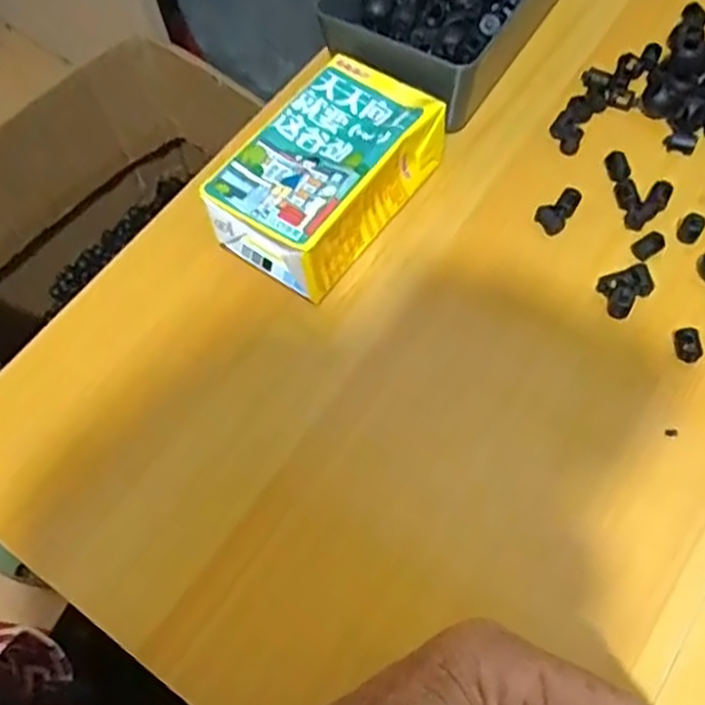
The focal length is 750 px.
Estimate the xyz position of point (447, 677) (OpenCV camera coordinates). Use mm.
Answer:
(27, 92, 212)

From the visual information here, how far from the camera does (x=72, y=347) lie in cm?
34.3

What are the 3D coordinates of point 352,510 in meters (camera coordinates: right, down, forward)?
(0.000, 0.065, 0.307)

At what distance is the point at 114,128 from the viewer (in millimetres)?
853

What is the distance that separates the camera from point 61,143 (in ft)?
2.624

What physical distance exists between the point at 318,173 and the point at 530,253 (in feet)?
0.351

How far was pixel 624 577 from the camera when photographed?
0.938 feet

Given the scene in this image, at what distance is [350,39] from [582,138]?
5.01 inches

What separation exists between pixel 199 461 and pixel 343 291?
0.102 meters

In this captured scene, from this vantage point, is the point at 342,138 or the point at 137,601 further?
the point at 342,138

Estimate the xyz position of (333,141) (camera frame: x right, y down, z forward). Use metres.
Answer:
(-0.009, -0.097, 0.345)

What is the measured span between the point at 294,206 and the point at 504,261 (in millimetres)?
103

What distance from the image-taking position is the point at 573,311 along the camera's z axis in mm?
338

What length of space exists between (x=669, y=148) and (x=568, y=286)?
0.099 metres

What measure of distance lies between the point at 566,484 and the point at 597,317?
0.079 m

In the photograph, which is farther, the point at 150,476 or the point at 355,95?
the point at 355,95

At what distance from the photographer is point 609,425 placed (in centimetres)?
31.4

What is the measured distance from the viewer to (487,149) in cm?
39.1

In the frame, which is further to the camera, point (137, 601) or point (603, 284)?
point (603, 284)

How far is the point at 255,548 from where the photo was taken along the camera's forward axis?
0.300 meters

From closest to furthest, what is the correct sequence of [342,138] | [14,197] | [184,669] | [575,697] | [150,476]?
[575,697] < [184,669] < [150,476] < [342,138] < [14,197]

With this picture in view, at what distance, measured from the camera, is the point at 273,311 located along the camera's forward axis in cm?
35.1

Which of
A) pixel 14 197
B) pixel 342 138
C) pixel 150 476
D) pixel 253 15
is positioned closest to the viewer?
pixel 150 476
